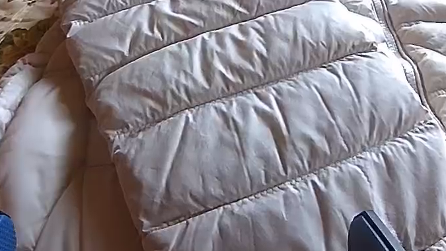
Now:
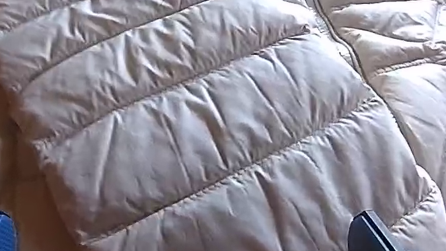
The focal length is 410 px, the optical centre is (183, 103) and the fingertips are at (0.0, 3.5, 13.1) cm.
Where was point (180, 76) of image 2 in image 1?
[251, 83]
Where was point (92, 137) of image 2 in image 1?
[163, 132]
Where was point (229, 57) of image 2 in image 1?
[298, 68]
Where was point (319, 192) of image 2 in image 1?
[367, 206]
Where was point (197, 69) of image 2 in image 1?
[268, 77]
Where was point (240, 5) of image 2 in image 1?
[312, 18]
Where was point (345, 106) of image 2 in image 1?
[402, 125]
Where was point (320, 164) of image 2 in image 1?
[372, 179]
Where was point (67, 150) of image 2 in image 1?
[139, 143]
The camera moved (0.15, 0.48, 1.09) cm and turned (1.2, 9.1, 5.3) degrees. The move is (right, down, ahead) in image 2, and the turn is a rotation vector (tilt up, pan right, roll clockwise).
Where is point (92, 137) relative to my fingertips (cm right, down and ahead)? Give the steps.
Match in image 1: (163, 132)
Lens distortion: small
With the camera's turn undone = (163, 132) rotated by (-1.2, -9.1, -5.3) degrees = (100, 146)
Shift in y = 146 - 137 = 9 px, too small to triangulate
Estimated depth: about 15.9 cm
Right of the camera = (x - centre x) * depth / focal length = (92 - 183) * 15.9 / 410 = -3.5 cm
Down from the camera = (y - centre y) * depth / focal length = (137 - 103) * 15.9 / 410 = 1.3 cm
From the fingertips = (right, down, depth) - fingertips = (-3.5, 1.3, 15.9) - (0.0, 3.5, 13.1) = (-3.5, -2.2, 2.8) cm
If I closed now, would that point be between the fingertips? no
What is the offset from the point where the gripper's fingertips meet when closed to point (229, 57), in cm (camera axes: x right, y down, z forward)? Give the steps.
Match in image 1: (298, 68)
Lens distortion: small
With the camera's turn undone = (298, 68) rotated by (-1.2, -9.1, -5.3) degrees = (227, 70)
Shift in y = 70 - 57 = 13 px
Pixels from centre = 70 - 103 = -33 px
Depth = (focal length * move down - pixels from centre * move ahead) / shift = (410 * 0.48 - (-33) * 1.09) / 13 = (196.8 - (-35.97)) / 13 = 232.77 / 13 = 17.9 cm
Right of the camera = (x - centre x) * depth / focal length = (229 - 183) * 17.9 / 410 = 2.0 cm
Down from the camera = (y - centre y) * depth / focal length = (57 - 103) * 17.9 / 410 = -2.0 cm
From the fingertips = (right, down, depth) - fingertips = (2.0, -2.0, 17.9) - (0.0, 3.5, 13.1) = (2.0, -5.5, 4.8) cm
If I closed now, would that point be between the fingertips? no
